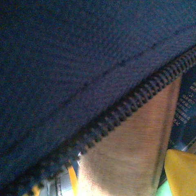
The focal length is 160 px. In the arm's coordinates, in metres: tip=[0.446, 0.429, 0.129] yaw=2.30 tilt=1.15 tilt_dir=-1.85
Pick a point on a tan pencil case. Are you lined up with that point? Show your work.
Tan pencil case: pixel (133, 139)
Going straight down, the gripper lands at: (111, 159)
Gap right in the image ~ 0.015 m
Gap up in the image ~ 0.011 m
Image right, in the arm's axes = (cos(yaw), sin(yaw)) = (cos(2.30), sin(2.30)) = (-0.666, 0.746)
Image up, in the arm's axes = (-sin(yaw), cos(yaw)) = (-0.746, -0.666)
Move = gap right * image right + gap up * image up = 0.015 * (-0.666, 0.746) + 0.011 * (-0.746, -0.666) = (-0.018, 0.004) m
Goal = tip + move = (0.446, 0.429) + (-0.018, 0.004) = (0.428, 0.433) m
Length of the move = sqrt((-0.018)**2 + 0.004**2) = 0.018 m
Lined up (within 0.02 m)? 0.018 < 0.02, so yes
